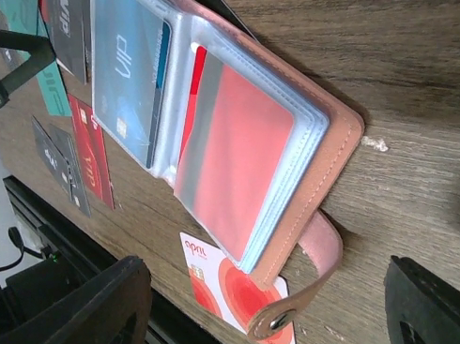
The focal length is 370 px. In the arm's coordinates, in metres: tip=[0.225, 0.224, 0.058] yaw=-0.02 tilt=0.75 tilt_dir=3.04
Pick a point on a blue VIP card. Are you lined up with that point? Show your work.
Blue VIP card: pixel (130, 38)
Where the gripper would land, going straight down: (360, 209)
Offset right in the image: about -0.110 m
Offset up in the image: about 0.052 m
Image right, in the arm's axes = (cos(yaw), sin(yaw)) = (cos(-0.02), sin(-0.02)) = (1.000, -0.020)
Image up, in the arm's axes = (-sin(yaw), cos(yaw)) = (0.020, 1.000)
Move = offset right * image right + offset up * image up = -0.110 * (1.000, -0.020) + 0.052 * (0.020, 1.000) = (-0.109, 0.054) m
New position = tip + move = (0.225, 0.224) + (-0.109, 0.054) = (0.116, 0.278) m
Distance to move = sqrt((-0.109)^2 + 0.054^2) = 0.122 m
Lined up (within 0.02 m)? 0.122 >= 0.02, so no
